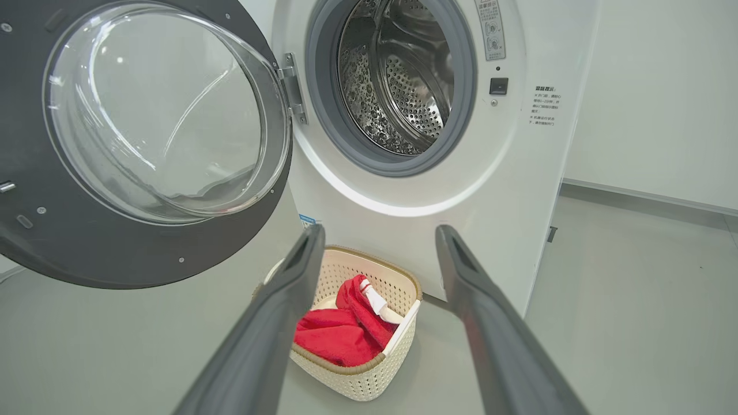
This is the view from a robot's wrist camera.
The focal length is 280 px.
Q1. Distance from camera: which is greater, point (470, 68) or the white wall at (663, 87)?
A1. the white wall at (663, 87)

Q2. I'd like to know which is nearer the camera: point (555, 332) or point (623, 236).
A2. point (555, 332)

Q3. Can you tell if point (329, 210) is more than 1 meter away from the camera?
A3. no

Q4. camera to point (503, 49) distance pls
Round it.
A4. roughly 0.36 meters

